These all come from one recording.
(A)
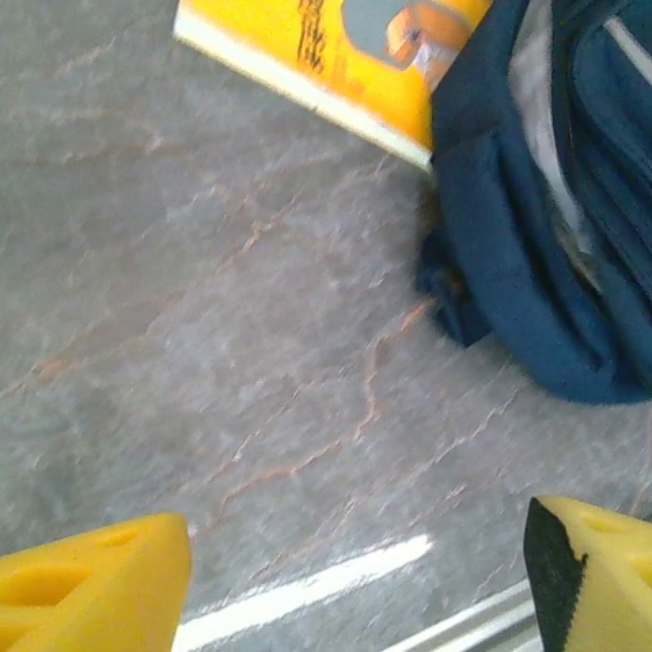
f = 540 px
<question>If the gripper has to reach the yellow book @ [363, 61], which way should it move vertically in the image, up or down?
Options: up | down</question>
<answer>up</answer>
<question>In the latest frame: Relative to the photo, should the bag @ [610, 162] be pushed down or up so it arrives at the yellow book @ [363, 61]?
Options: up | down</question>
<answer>up</answer>
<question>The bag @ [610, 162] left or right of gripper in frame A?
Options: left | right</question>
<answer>right</answer>
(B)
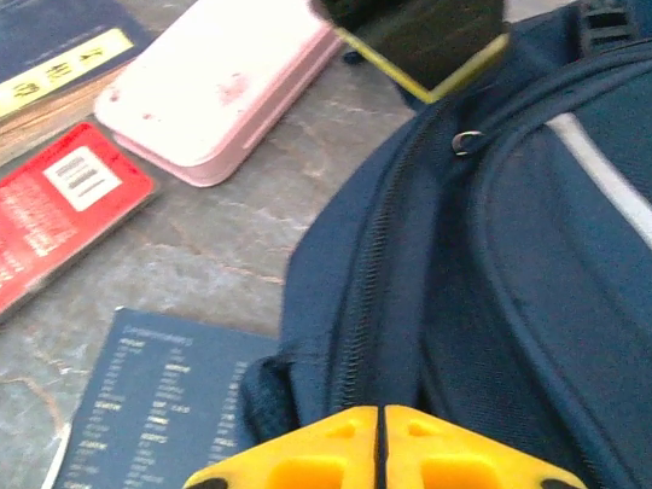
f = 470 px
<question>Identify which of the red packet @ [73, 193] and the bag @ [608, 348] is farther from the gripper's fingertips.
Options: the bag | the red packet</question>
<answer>the red packet</answer>
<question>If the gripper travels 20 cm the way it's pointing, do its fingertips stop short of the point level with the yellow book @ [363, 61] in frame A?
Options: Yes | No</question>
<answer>Yes</answer>
